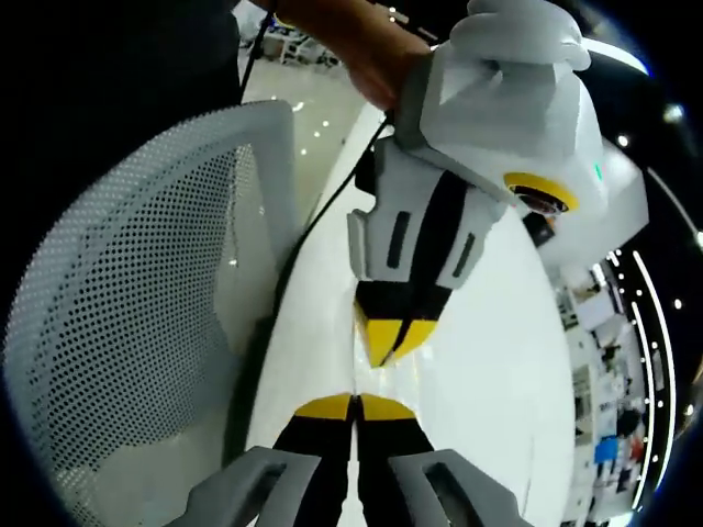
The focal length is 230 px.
The distance from the camera to the spot at pixel (395, 309) is 118 millimetres.
Between the spot at pixel (256, 136) and the spot at pixel (222, 433), the distance is 251 millimetres.
The spot at pixel (372, 243) appears at a camera distance of 98 millimetres.
Of the two, the spot at pixel (212, 289) and the spot at pixel (360, 191), the farther is the spot at pixel (360, 191).
Measured point to point, the spot at pixel (212, 289) and the spot at pixel (360, 191) are 302 millimetres apart.
Checking the spot at pixel (535, 259) against the spot at pixel (222, 433), the one with less depth is the spot at pixel (222, 433).
Relative to the camera, the spot at pixel (256, 136) sits at a depth of 150 millimetres.
